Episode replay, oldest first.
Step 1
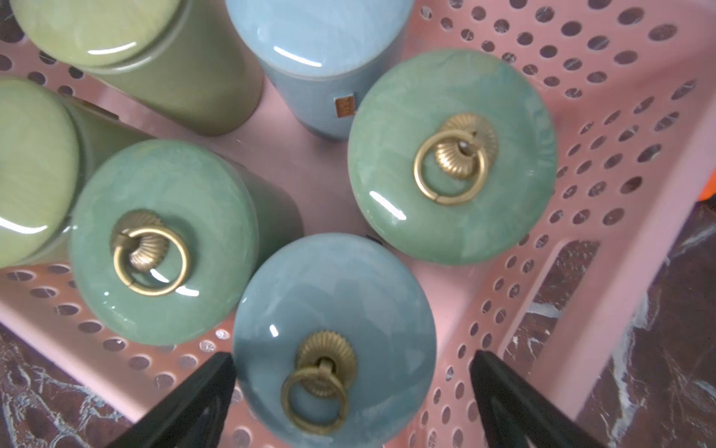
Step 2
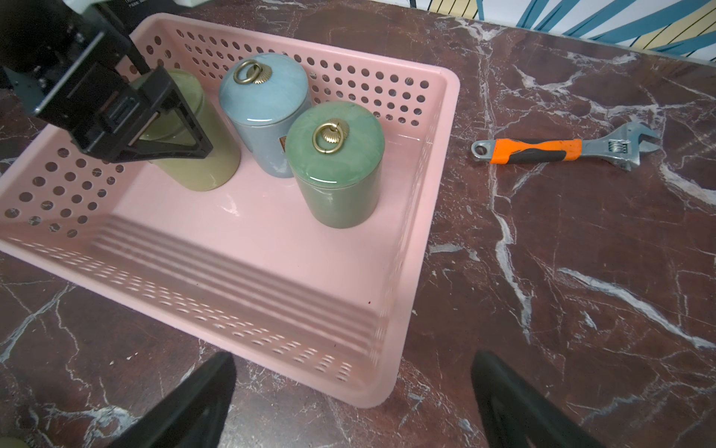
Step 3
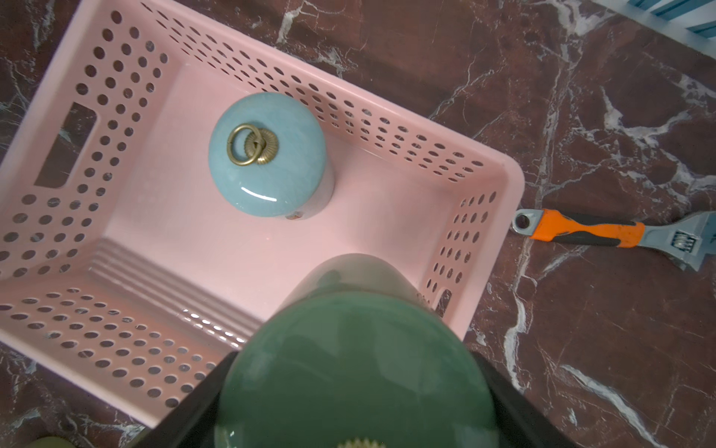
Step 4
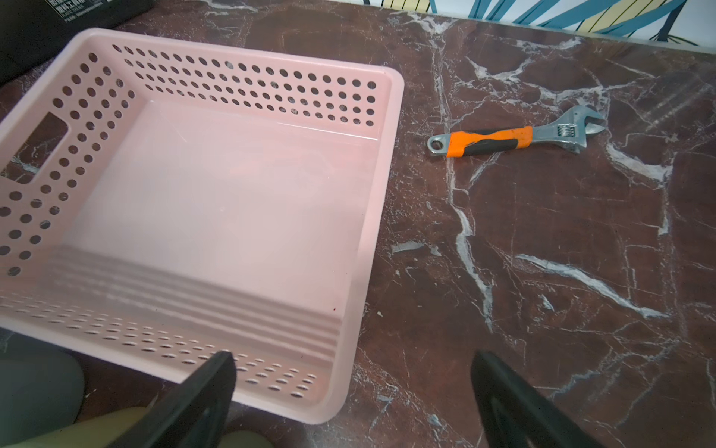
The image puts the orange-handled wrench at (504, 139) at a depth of 28.0 cm.
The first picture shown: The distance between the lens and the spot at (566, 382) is 9.6 cm.
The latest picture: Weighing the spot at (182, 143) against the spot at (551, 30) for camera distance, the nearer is the spot at (182, 143).
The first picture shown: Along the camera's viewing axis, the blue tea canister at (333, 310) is 9.0 cm out.
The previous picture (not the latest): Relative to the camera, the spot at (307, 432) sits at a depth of 6.3 cm.
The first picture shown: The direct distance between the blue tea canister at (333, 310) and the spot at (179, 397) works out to 4.9 cm.
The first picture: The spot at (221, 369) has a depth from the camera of 8.7 cm.
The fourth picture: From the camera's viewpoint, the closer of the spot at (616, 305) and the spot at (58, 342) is the spot at (58, 342).
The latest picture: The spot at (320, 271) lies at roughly 24.7 cm from the camera.
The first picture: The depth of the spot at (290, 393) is 8.6 cm.
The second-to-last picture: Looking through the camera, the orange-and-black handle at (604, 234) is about 23.2 cm away.
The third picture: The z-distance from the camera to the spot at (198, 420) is 6.6 cm.
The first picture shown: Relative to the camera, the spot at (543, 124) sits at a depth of 9.2 cm.
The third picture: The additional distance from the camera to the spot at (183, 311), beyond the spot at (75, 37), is 6.9 cm.
